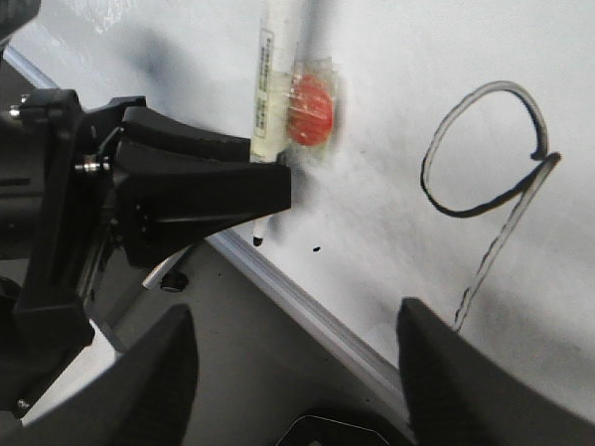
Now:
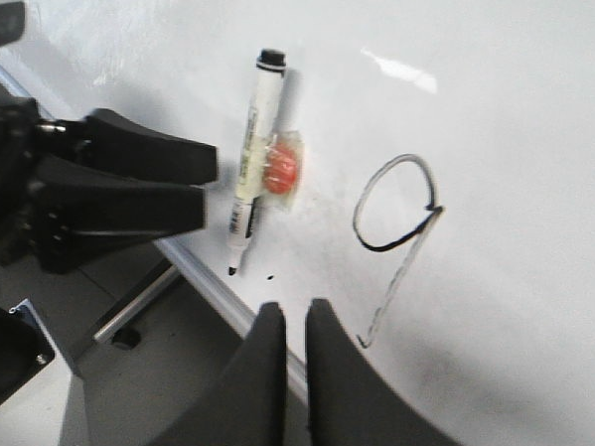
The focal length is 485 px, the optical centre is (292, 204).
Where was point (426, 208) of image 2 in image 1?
[532, 156]
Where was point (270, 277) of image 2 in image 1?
[316, 249]
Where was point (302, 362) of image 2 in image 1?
[367, 347]
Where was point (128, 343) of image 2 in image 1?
[177, 286]
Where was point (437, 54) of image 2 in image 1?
out of view
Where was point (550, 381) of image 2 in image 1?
out of view
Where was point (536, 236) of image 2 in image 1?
out of view
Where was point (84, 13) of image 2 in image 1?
out of view
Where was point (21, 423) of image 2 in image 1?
hidden
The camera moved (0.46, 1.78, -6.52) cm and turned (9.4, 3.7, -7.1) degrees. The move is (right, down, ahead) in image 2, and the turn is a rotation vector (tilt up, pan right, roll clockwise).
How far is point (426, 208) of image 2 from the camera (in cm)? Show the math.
Same point in image 1: (532, 156)
Lens distortion: small
Without the rotation = (532, 156) rotated by (-9.4, -3.7, 7.1) degrees = (494, 263)
Disparity in x = 494 − 426 = 68 px
Pixels from centre = 494 − 292 = 202 px
Depth = (focal length × move right − pixels from centre × move ahead) / disparity = (485 × 0.46 − 202 × (-6.52)) / 68 = (223.1 − (-1317.04)) / 68 = 1540.14 / 68 = 22.6 cm
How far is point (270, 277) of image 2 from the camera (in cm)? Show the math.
Same point in image 1: (316, 249)
Lens distortion: small
Without the rotation = (316, 249) rotated by (-9.4, -3.7, 7.1) degrees = (274, 332)
Disparity in y = 332 − 277 = 55 px
Pixels from centre = 332 − 204 = 128 px
Depth = (focal length × move down − pixels from centre × move ahead) / disparity = (485 × 1.78 − 128 × (-6.52)) / 55 = (863.3 − (-834.56)) / 55 = 1697.86 / 55 = 30.9 cm
